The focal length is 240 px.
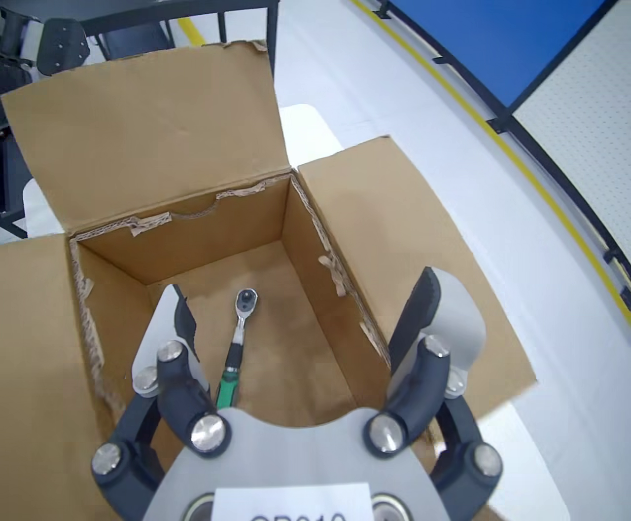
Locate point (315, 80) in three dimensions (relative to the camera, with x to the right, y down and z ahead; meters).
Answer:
(0.047, -1.171, 1.509)

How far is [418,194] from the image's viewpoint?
0.263 metres

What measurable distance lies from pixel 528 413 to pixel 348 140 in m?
1.629

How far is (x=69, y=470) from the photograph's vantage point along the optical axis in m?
0.142

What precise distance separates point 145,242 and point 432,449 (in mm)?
339

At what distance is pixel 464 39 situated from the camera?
1594 millimetres

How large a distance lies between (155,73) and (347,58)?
6.518ft

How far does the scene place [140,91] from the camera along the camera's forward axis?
201 millimetres

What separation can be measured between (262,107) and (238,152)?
54 mm

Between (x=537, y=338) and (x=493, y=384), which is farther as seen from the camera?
(x=537, y=338)

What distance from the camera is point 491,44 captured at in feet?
4.812

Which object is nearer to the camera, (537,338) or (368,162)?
(368,162)

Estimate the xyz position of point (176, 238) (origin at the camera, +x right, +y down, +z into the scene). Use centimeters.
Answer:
(-15.7, -2.4, 28.1)

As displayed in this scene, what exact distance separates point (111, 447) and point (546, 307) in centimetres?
179.9

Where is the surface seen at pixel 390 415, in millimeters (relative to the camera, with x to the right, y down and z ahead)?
(21, 40, 60)

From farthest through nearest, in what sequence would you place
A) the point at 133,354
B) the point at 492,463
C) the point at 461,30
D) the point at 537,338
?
the point at 461,30, the point at 537,338, the point at 133,354, the point at 492,463

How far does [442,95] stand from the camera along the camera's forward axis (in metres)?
1.706

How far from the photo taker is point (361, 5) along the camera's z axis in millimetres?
2000

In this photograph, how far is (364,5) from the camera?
78.97 inches

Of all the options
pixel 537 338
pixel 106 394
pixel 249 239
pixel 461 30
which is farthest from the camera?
pixel 461 30

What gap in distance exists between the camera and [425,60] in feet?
6.020

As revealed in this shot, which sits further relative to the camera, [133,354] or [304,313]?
[304,313]

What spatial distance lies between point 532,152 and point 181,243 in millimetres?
2340
